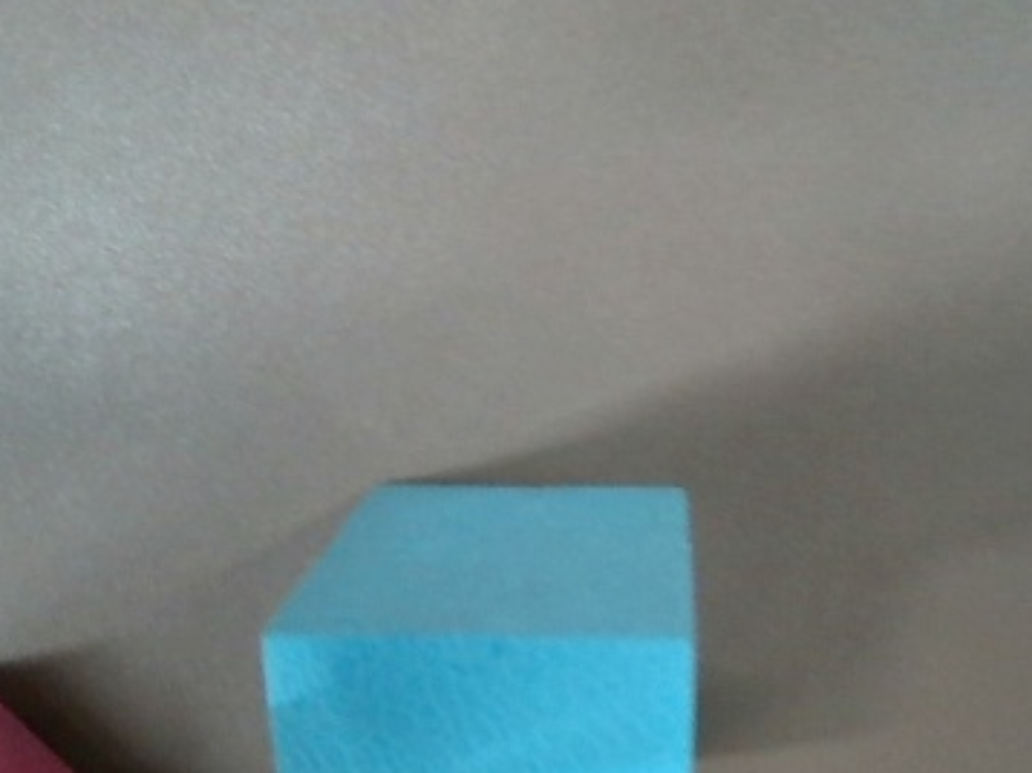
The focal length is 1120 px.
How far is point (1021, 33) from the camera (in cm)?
17.8
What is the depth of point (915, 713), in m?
0.215
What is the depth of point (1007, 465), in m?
0.199
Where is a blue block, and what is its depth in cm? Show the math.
Position in the image: (479, 667)
Edges: (274, 735), (692, 740)
Size in pixels = sqrt((692 - 274)**2 + (740 - 735)**2) = 418 px
Real size ~ 5.8 cm
Depth = focal length * real size / size in pixels = 1120 * 5.8 / 418 = 15.5 cm
